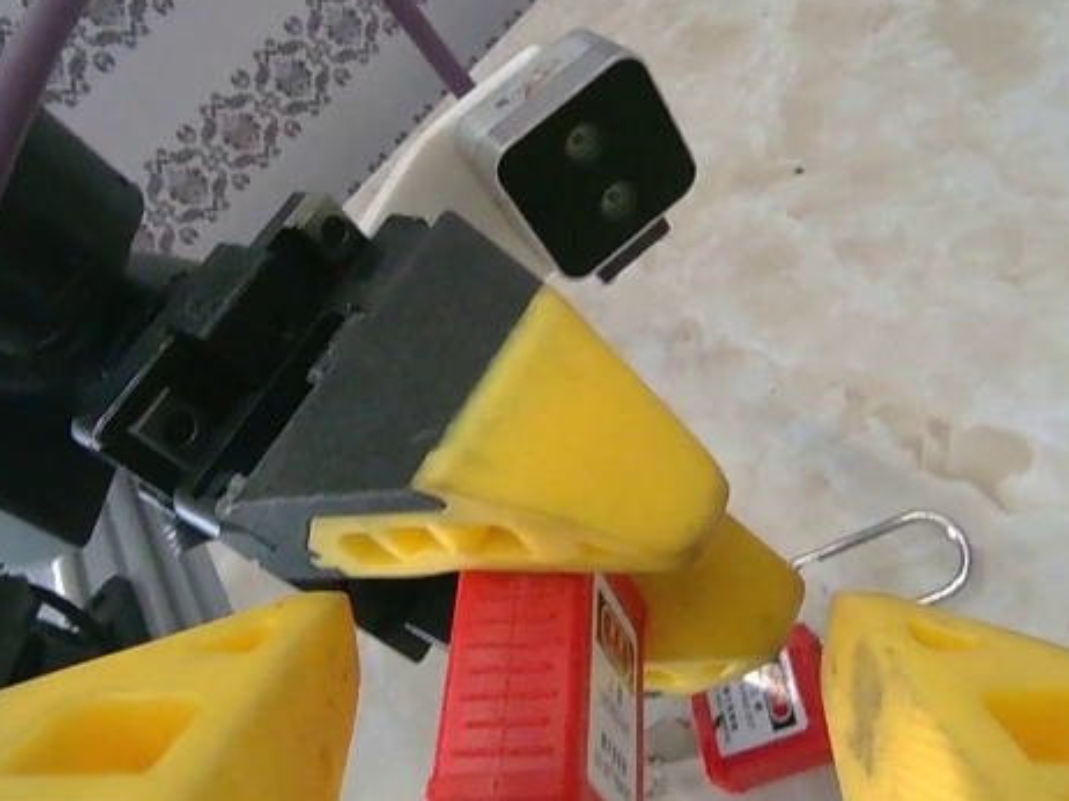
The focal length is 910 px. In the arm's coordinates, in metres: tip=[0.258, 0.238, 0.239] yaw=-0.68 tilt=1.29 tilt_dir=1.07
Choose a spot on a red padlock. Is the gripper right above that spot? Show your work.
Red padlock: pixel (524, 700)
Spot straight below the gripper: below the picture
Offset right in the picture ≈ -0.024 m
Offset up in the picture ≈ 0.005 m
Picture right, in the arm's axes = (cos(yaw), sin(yaw)) = (cos(-0.68), sin(-0.68)) = (0.778, -0.629)
Picture up, in the arm's axes = (-sin(yaw), cos(yaw)) = (0.629, 0.778)
Move = offset right × picture right + offset up × picture up = -0.024 × (0.778, -0.629) + 0.005 × (0.629, 0.778) = (-0.016, 0.019) m
Goal = tip + move = (0.258, 0.238) + (-0.016, 0.019) = (0.242, 0.257) m
Length of the move = √((-0.016)² + 0.019²) = 0.025 m
Lined up (within 0.02 m)? 0.025 ≥ 0.02, so no
